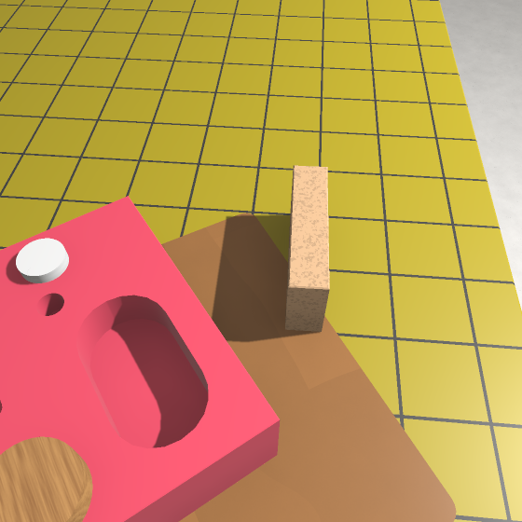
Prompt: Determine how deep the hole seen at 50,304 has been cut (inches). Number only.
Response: 0.7

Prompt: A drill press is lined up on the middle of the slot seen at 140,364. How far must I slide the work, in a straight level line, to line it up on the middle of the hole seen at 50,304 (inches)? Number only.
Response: 2.6

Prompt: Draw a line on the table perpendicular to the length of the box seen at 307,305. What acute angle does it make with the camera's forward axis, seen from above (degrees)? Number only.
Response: 86

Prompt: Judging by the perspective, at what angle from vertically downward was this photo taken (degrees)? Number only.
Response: 37

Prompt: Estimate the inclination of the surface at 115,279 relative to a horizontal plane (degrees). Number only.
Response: 0

